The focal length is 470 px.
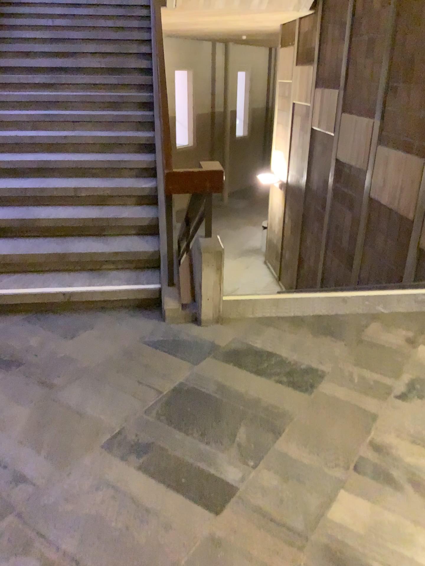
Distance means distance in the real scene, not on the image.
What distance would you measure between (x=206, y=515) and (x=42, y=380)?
3.75 ft

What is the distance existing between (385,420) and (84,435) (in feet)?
4.35

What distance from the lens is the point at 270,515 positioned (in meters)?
1.66

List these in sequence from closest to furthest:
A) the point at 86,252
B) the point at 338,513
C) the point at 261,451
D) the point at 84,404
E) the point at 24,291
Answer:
the point at 338,513 < the point at 261,451 < the point at 84,404 < the point at 24,291 < the point at 86,252

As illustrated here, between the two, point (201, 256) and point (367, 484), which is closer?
point (367, 484)

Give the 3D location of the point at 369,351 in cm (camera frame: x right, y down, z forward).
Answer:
(89, 42, 266)

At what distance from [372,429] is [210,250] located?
1266mm

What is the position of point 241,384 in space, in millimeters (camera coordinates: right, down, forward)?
(148, 538, 2361)

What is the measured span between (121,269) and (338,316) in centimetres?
150

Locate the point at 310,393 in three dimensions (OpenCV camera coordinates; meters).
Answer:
(0.48, 0.57, 2.30)

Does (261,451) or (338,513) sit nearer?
(338,513)

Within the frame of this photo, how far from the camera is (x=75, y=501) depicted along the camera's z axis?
5.54ft

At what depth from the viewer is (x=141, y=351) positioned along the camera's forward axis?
8.64ft

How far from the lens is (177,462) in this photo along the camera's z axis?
6.15 feet

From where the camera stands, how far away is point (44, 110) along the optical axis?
4.45 meters

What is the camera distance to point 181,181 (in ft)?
8.54

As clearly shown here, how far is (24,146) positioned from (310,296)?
2788mm

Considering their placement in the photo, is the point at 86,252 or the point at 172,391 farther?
the point at 86,252

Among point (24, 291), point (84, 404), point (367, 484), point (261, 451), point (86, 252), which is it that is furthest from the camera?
point (86, 252)

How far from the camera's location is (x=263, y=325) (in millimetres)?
2953

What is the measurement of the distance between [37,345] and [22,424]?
68 cm

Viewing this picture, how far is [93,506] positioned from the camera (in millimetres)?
1672

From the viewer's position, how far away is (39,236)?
344 centimetres
